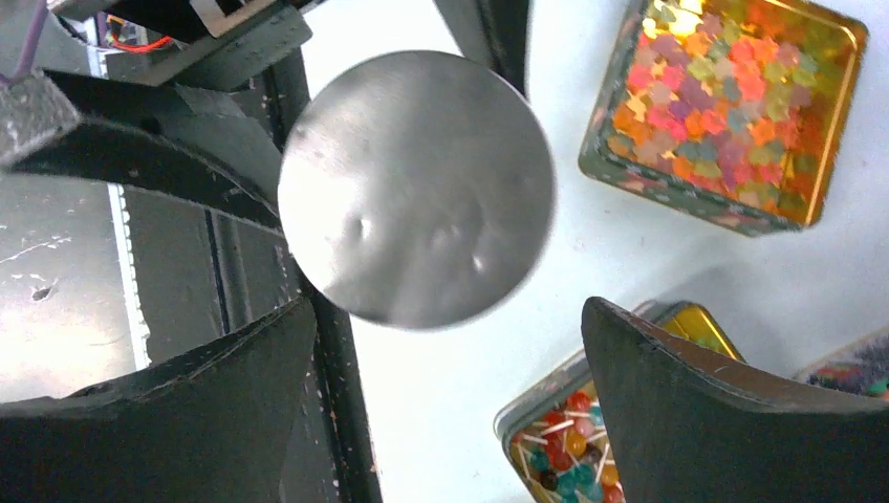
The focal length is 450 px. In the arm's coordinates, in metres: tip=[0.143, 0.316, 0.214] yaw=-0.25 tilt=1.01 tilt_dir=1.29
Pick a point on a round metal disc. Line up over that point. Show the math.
Round metal disc: at (415, 189)
Going straight down, the gripper lands at: (446, 306)
Offset right in the image ≈ -0.009 m
Offset up in the image ≈ 0.033 m
Image right, in the arm's axes = (cos(yaw), sin(yaw)) = (cos(-0.25), sin(-0.25)) = (0.969, -0.247)
Image up, in the arm's axes = (-sin(yaw), cos(yaw)) = (0.247, 0.969)
Move = offset right · image right + offset up · image up = -0.009 · (0.969, -0.247) + 0.033 · (0.247, 0.969) = (-0.001, 0.034) m
New position = tip + move = (0.143, 0.316) + (-0.001, 0.034) = (0.142, 0.350) m
Distance to move = √((-0.001)² + 0.034²) = 0.034 m
Lined up before the move (within 0.02 m)? 0.034 ≥ 0.02, so no
